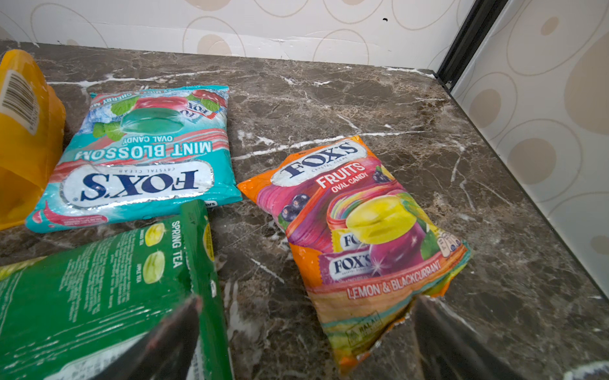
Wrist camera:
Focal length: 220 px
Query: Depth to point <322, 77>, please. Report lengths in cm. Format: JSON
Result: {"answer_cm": 32.9}
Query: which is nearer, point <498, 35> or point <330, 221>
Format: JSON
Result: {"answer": "point <330, 221>"}
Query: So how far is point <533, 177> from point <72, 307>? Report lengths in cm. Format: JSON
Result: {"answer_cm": 44.9}
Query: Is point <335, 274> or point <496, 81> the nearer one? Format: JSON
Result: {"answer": "point <335, 274>"}
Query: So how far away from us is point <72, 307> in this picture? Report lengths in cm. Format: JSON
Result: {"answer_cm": 11.5}
